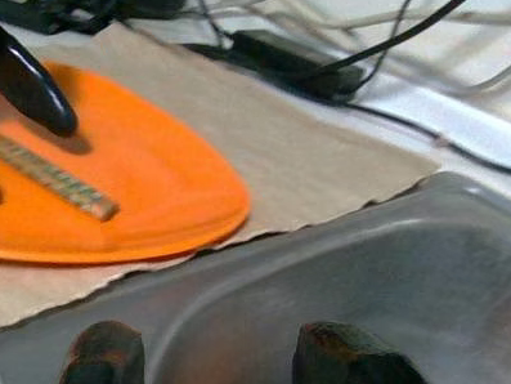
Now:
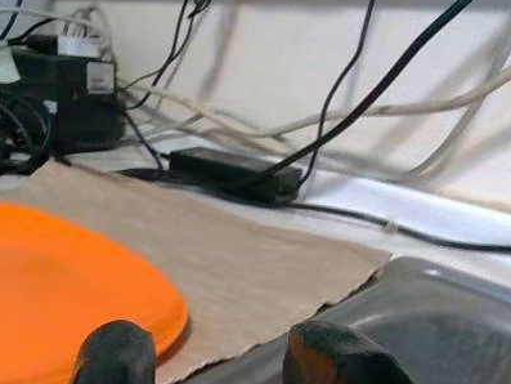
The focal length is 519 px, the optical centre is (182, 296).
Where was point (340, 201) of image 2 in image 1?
[397, 108]
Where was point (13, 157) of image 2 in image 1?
[76, 14]
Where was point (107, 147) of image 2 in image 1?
[170, 16]
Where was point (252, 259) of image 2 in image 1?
[307, 151]
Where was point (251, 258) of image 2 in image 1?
[306, 150]
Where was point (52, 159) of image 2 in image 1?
[115, 21]
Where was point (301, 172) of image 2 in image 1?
[364, 72]
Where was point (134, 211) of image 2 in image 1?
[196, 88]
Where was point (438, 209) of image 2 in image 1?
[492, 130]
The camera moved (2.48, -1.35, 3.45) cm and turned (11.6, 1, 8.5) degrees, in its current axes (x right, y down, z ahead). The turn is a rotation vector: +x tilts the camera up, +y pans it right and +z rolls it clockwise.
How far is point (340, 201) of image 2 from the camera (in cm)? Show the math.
Same point in image 1: (397, 108)
Lens distortion: small
Without the rotation = (397, 108) rotated by (-11.6, -1, -8.5) degrees = (354, 194)
Parallax in x = 354 - 340 = 14 px
Pixels from centre = 354 - 182 = 172 px
Depth = (focal length × move right - pixels from centre × move ahead) / parallax = (519 × 2.48 - 172 × 3.45) / 14 = (1287.12 - 593.4) / 14 = 693.72 / 14 = 49.6 cm
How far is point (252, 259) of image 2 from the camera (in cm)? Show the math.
Same point in image 1: (307, 151)
Lens distortion: small
Without the rotation = (307, 151) rotated by (-11.6, -1, -8.5) degrees = (279, 244)
Parallax in x = 279 - 252 = 27 px
Pixels from centre = 279 - 182 = 97 px
Depth = (focal length × move right - pixels from centre × move ahead) / parallax = (519 × 2.48 - 97 × 3.45) / 27 = (1287.12 - 334.65) / 27 = 952.47 / 27 = 35.3 cm
